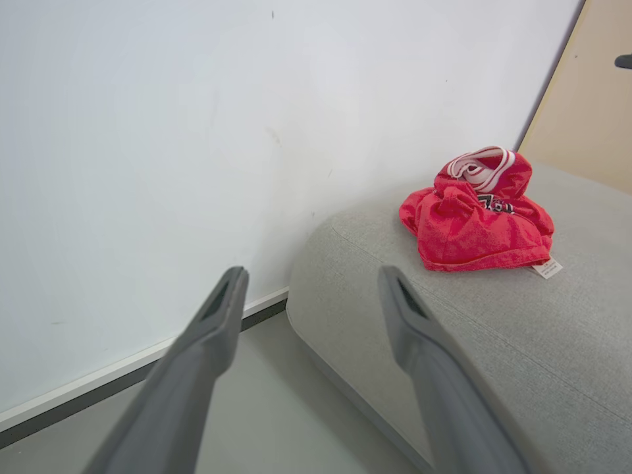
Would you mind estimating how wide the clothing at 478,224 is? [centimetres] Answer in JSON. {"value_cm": 15.9}
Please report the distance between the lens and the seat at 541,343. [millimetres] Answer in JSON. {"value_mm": 350}
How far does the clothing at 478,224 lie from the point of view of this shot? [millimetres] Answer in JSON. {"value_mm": 398}
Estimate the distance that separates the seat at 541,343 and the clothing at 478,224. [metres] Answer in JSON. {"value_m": 0.151}
